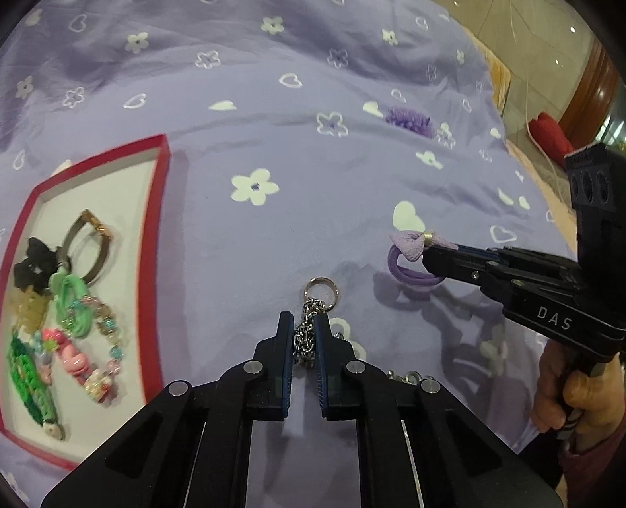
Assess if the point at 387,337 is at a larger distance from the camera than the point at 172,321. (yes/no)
Yes

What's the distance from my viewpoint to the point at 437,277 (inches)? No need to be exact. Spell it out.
Six inches

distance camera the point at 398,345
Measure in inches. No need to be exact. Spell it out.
Six inches

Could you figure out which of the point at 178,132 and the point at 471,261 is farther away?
The point at 178,132

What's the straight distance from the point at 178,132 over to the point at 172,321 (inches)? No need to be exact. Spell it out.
Nine inches

